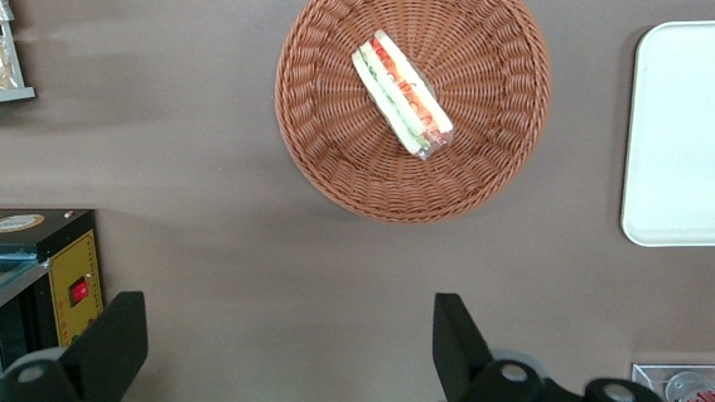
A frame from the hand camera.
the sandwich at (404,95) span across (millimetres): 52
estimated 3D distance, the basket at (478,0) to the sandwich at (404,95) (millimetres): 140
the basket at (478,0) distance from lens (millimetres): 522
